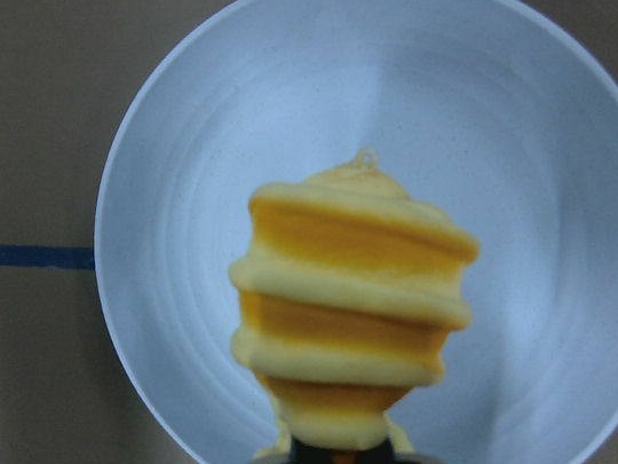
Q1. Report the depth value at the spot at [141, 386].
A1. 20.7 centimetres

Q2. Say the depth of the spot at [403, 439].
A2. 17.1 centimetres

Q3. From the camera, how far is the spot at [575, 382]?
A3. 18.3 centimetres

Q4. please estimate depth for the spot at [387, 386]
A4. 12.1 centimetres

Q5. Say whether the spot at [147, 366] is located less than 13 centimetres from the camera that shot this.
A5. no

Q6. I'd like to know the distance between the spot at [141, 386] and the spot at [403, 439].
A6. 10.3 centimetres

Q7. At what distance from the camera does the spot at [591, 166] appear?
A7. 17.3 centimetres

